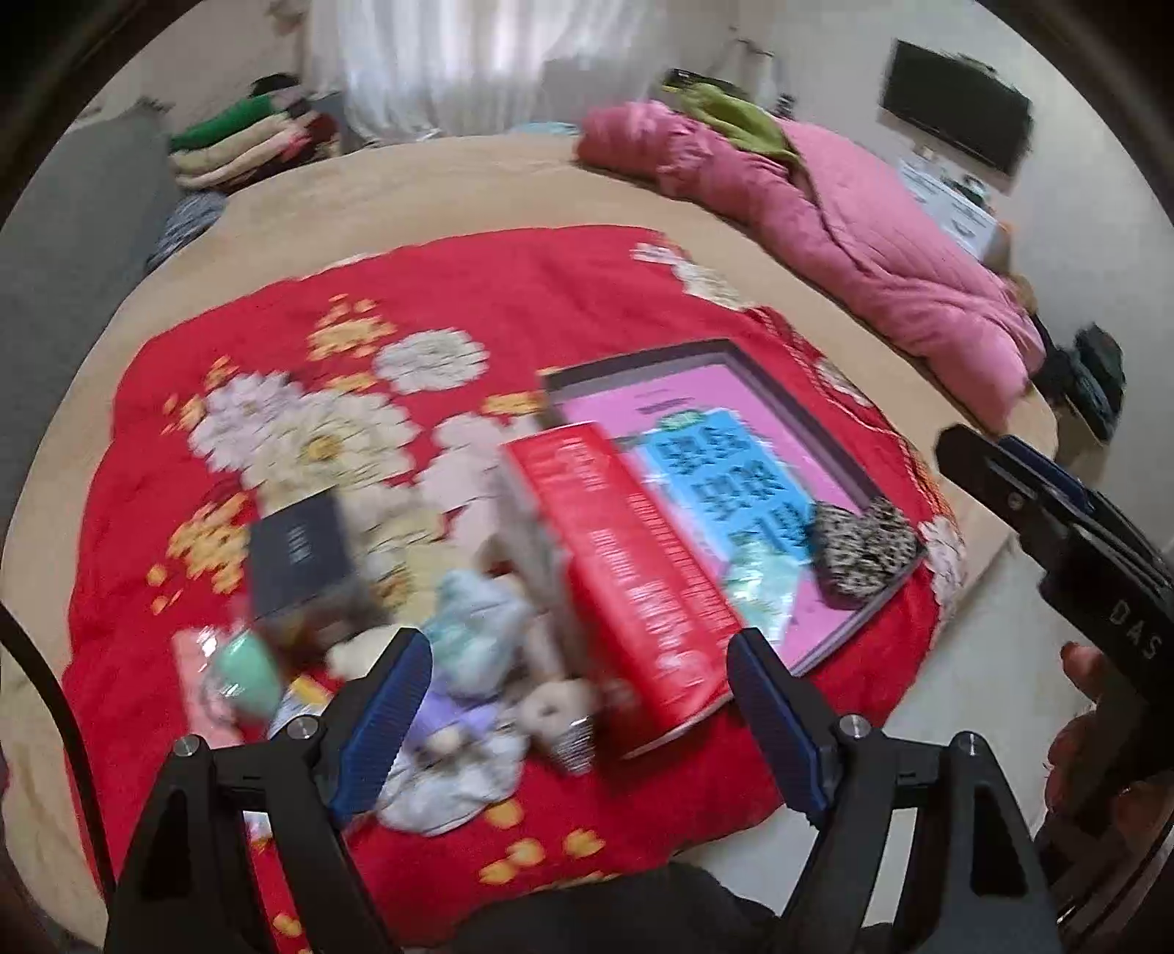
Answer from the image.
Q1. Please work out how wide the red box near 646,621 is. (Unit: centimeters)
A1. 7.9

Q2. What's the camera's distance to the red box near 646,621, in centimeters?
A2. 20.3

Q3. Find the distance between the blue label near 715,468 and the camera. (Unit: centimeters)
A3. 37.3

